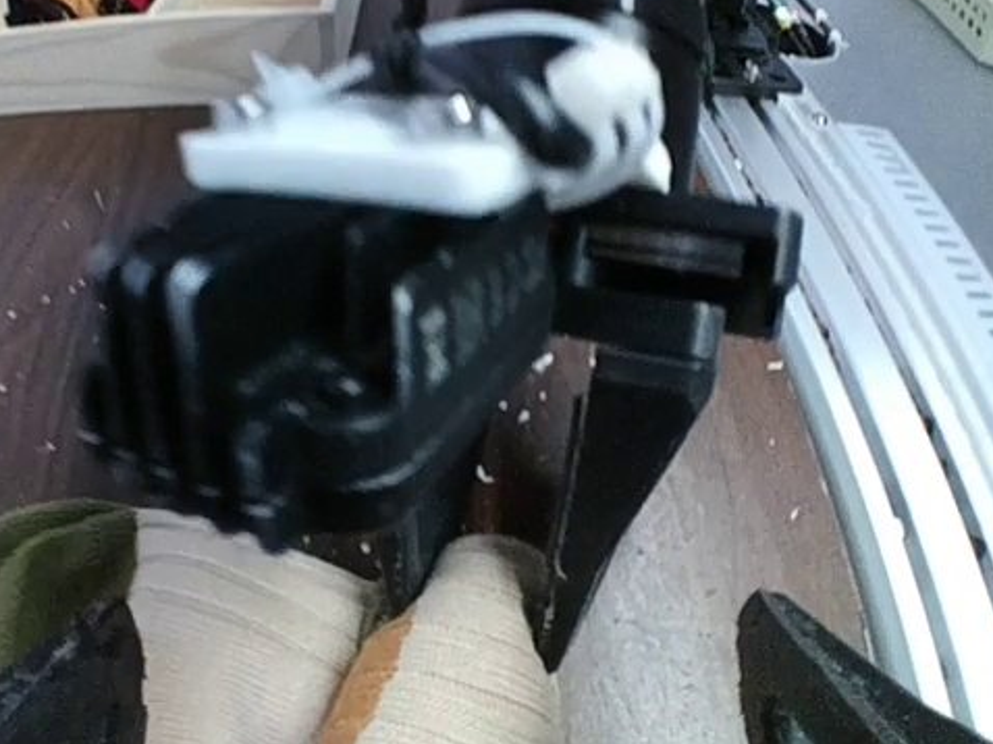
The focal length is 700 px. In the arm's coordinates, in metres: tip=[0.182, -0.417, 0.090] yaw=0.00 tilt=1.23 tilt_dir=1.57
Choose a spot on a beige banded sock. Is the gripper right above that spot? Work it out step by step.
Beige banded sock: pixel (449, 686)
Where the gripper would land: (441, 643)
Offset right in the image ~ 0.002 m
Offset up in the image ~ 0.001 m
Image right, in the arm's axes = (cos(yaw), sin(yaw)) = (cos(0.00), sin(0.00)) = (1.000, 0.000)
Image up, in the arm's axes = (-sin(yaw), cos(yaw)) = (0.000, 1.000)
Move = offset right * image right + offset up * image up = 0.002 * (1.000, 0.000) + 0.001 * (0.000, 1.000) = (0.002, 0.001) m
Goal = tip + move = (0.182, -0.417) + (0.002, 0.001) = (0.184, -0.416) m
Length of the move = sqrt(0.002**2 + 0.001**2) = 0.002 m
Lined up (within 0.02 m)? 0.002 < 0.02, so yes
